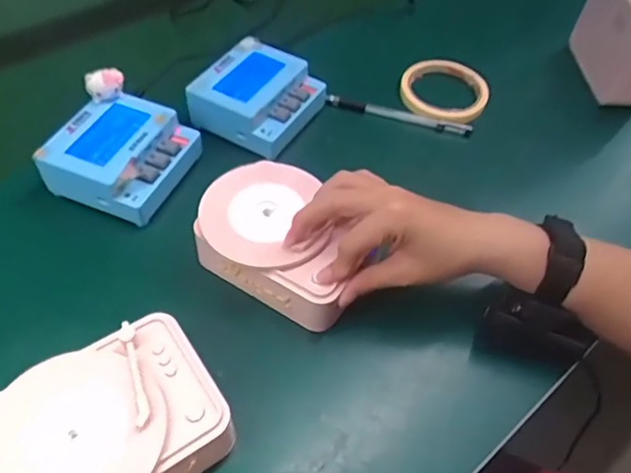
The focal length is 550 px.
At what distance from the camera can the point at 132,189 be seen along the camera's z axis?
1.490 feet

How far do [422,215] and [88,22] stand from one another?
53.4 centimetres

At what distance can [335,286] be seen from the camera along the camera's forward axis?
390 mm

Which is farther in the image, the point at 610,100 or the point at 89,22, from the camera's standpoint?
the point at 89,22

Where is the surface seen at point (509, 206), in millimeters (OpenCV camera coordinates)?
(216, -34, 615)

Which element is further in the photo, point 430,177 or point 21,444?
point 430,177

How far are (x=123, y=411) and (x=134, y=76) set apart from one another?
52.2 centimetres

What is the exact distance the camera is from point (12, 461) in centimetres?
30.5

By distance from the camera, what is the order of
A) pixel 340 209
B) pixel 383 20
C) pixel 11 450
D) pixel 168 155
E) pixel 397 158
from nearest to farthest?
pixel 11 450, pixel 340 209, pixel 168 155, pixel 397 158, pixel 383 20

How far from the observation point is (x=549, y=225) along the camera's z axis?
40.7cm

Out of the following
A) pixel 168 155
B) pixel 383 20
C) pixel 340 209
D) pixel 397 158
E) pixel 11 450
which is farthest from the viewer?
pixel 383 20

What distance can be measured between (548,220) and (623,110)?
0.274 metres

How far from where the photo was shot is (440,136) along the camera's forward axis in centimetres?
56.3

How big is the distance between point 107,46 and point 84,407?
1.725 feet

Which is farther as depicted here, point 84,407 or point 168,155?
point 168,155

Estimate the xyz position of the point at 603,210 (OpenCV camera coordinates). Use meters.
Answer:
(0.323, -0.029, 0.618)

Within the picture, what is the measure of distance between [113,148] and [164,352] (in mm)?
195

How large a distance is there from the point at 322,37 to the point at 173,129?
1.428ft

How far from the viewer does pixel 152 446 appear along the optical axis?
316 millimetres

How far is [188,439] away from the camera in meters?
0.321

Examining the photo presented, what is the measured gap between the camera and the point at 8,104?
625 millimetres

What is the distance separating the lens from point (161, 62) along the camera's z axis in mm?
724

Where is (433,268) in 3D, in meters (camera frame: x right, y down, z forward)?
(0.081, 0.022, 0.379)
